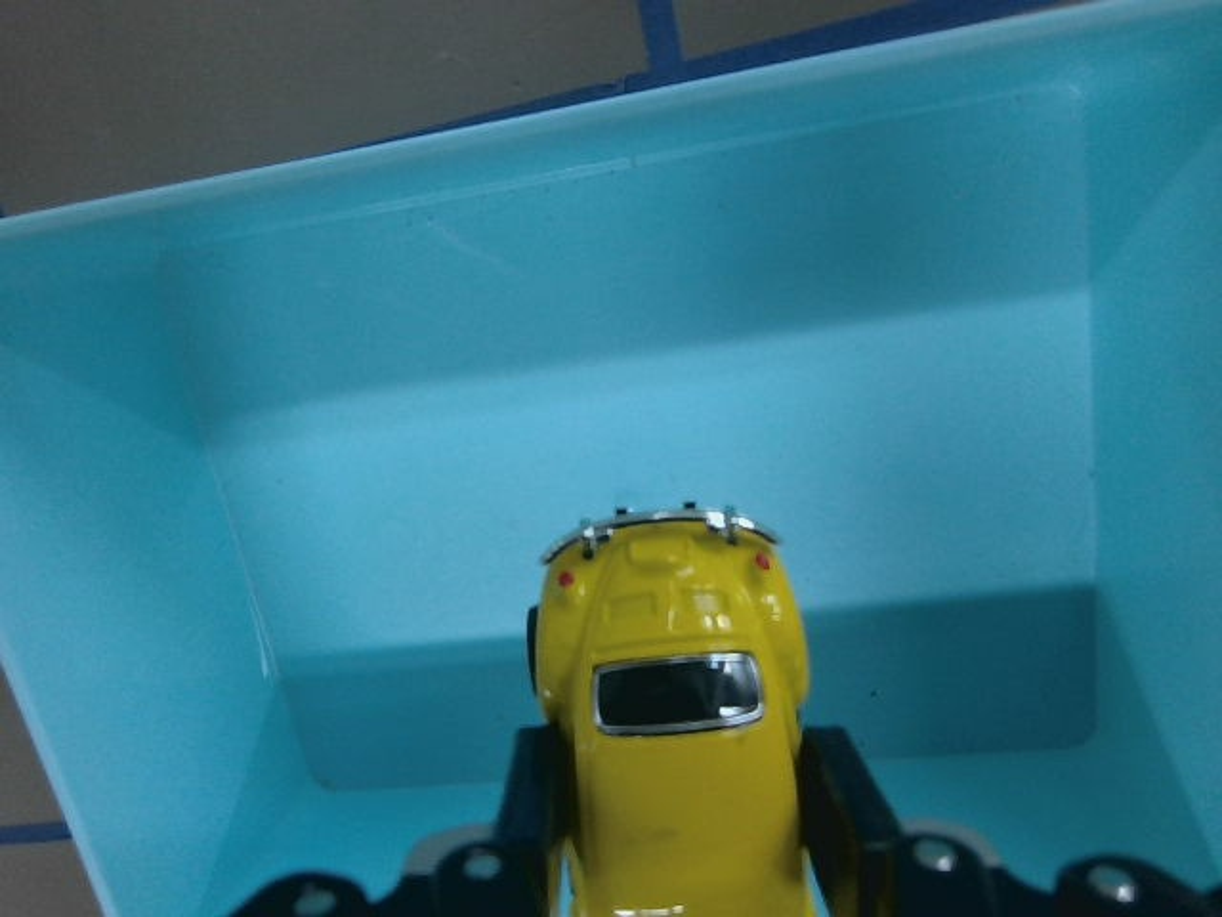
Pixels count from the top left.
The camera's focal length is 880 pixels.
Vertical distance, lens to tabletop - 28.2 cm.
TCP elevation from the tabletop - 14.6 cm.
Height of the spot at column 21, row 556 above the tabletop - 8.4 cm.
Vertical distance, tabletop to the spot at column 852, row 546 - 0.0 cm.
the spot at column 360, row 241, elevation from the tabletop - 0.0 cm.
